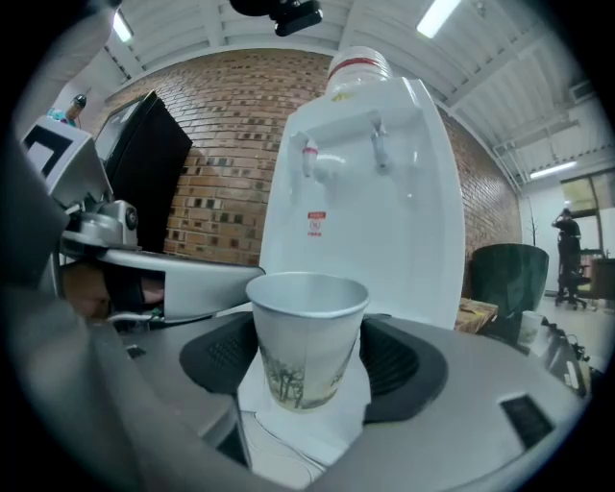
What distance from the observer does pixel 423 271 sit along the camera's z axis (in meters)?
0.15

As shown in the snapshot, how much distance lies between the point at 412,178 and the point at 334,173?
0.409 feet

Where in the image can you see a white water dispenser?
(365, 211)

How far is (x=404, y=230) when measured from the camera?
0.554 ft

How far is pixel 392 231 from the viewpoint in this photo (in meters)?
0.18

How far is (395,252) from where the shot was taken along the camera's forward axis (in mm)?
173

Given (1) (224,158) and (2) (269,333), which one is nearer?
(2) (269,333)

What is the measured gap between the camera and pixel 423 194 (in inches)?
6.10

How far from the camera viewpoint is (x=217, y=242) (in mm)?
646

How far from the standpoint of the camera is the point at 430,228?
148 mm

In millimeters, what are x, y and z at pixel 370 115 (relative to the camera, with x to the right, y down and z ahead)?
(103, -203, 176)

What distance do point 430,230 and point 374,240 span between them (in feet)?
0.24

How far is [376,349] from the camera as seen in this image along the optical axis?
6.3 centimetres

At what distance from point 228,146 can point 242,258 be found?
62.9cm

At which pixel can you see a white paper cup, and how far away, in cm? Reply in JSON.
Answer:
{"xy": [304, 339], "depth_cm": 5.4}

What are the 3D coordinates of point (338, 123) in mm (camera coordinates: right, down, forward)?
(57, -208, 208)

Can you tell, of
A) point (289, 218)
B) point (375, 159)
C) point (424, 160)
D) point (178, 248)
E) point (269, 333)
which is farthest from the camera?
point (178, 248)

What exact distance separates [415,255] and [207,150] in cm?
102.2

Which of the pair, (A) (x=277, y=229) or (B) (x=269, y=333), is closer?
(B) (x=269, y=333)
